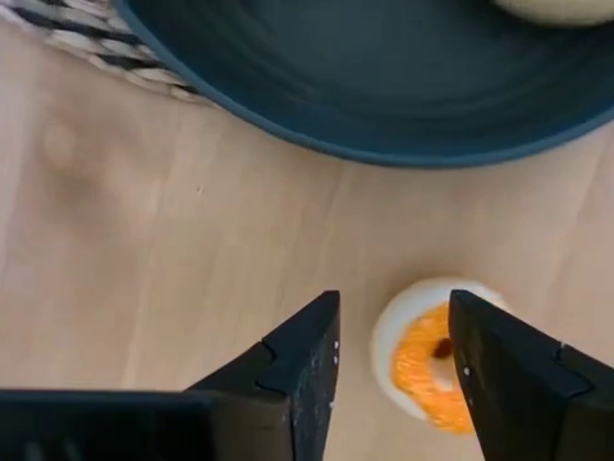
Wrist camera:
straight-line distance the orange-iced mini donut @ x=421, y=365 to point x=145, y=159: 0.119m
distance to point x=488, y=269 minus distance to point x=55, y=414: 0.121m
the orange-iced mini donut @ x=421, y=365 depth value: 0.139m
estimated depth of point x=500, y=324: 0.078m
estimated depth of the black plate @ x=444, y=115: 0.136m
depth order point x=406, y=372 vs point x=306, y=320 - farther: point x=406, y=372
